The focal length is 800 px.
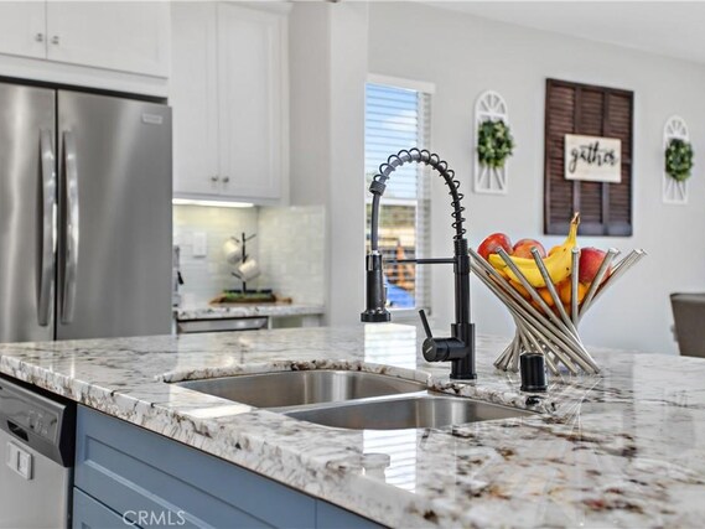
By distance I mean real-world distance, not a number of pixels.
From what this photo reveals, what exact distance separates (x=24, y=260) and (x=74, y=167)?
422 millimetres

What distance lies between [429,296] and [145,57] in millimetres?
2425

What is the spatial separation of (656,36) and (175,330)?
14.1ft

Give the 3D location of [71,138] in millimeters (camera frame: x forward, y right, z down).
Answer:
(3292, -1145, -515)

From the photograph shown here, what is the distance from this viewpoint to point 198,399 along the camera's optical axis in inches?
52.2

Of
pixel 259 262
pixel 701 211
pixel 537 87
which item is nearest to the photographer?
pixel 259 262

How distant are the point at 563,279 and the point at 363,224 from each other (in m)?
2.65

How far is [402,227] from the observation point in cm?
512

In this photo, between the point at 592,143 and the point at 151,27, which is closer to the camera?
the point at 151,27

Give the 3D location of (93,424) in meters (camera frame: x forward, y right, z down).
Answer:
(1.56, -0.50, 0.31)

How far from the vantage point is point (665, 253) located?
656 centimetres

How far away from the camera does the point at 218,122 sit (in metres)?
4.13

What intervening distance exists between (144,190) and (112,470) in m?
2.18

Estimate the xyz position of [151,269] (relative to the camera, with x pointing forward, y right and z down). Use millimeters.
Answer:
(3517, -874, 22)

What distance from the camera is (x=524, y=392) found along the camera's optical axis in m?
1.39

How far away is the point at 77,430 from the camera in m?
1.64

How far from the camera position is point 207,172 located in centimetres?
408

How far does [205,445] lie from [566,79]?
5317mm

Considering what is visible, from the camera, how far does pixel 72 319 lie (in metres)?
3.28

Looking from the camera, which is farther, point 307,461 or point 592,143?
point 592,143

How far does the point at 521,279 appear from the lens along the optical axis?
159cm

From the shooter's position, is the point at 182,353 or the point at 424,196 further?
the point at 424,196

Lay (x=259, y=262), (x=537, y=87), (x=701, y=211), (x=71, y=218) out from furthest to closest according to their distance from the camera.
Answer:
(x=701, y=211) → (x=537, y=87) → (x=259, y=262) → (x=71, y=218)
